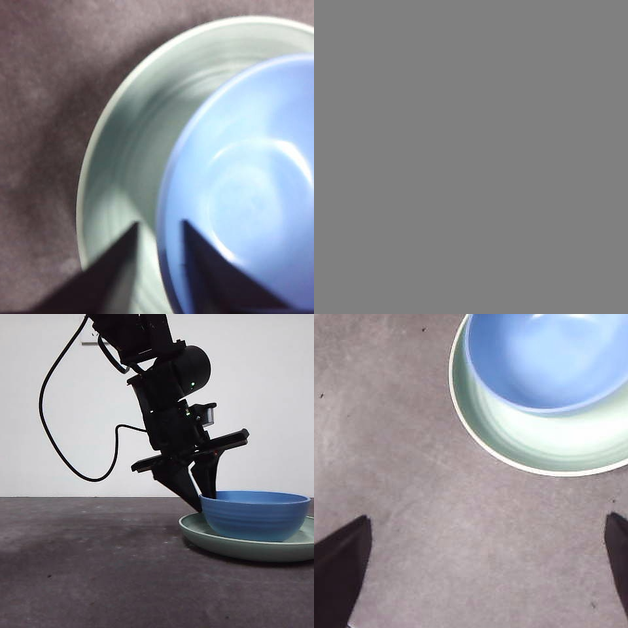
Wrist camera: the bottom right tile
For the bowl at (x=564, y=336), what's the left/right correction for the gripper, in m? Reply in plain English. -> 0.06m to the right, approximately.
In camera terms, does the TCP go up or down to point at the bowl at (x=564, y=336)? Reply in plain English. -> Nudge it up.
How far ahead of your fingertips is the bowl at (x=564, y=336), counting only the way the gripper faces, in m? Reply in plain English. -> About 0.26m along the axis.
